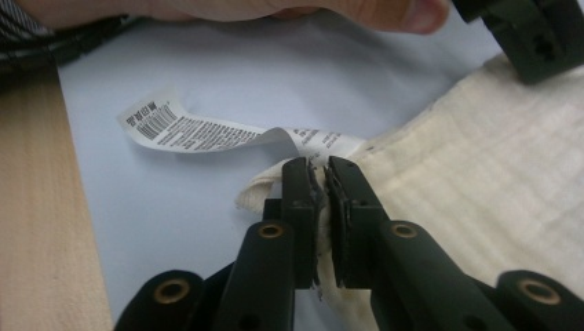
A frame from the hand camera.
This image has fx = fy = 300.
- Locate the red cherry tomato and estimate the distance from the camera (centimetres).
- This image doesn't seem to have a red cherry tomato in it.
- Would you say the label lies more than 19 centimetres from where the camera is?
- no
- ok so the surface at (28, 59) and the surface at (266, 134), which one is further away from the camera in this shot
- the surface at (28, 59)
